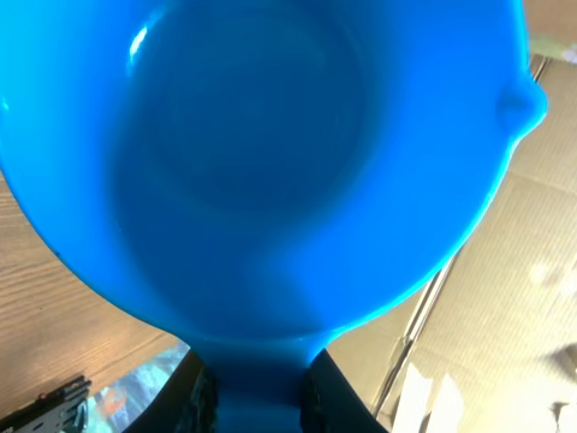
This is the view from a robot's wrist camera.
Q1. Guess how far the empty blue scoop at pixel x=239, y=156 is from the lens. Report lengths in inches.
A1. Roughly 3.9 in.

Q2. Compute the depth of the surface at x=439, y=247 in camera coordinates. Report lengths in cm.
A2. The camera is 7.2 cm from the surface at x=439, y=247.

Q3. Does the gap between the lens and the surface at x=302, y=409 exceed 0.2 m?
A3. no

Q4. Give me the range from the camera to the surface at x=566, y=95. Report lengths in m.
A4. Close to 0.774 m.

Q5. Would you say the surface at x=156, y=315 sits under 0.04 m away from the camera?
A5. no

